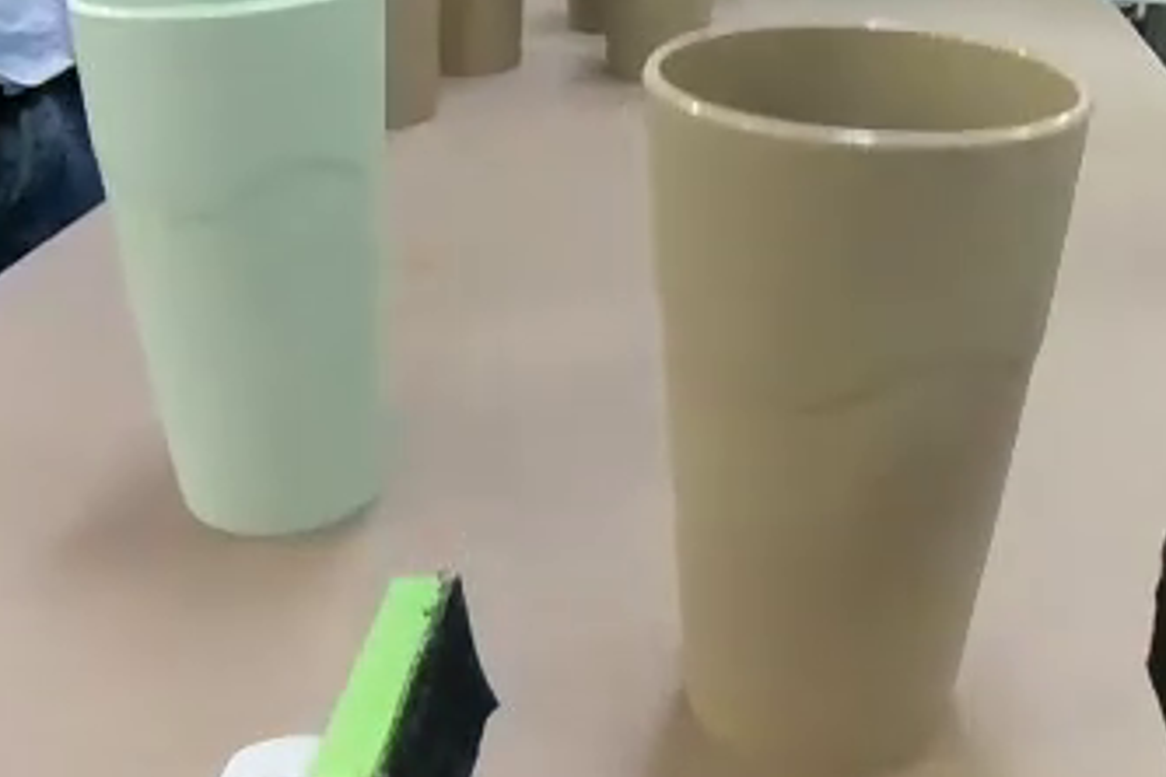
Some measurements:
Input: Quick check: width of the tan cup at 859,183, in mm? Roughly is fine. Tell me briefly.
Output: 72 mm or so.
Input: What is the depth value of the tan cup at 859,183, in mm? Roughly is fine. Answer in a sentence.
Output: It's 212 mm away.
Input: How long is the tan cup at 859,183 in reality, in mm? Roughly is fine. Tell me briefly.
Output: Somewhere around 172 mm.
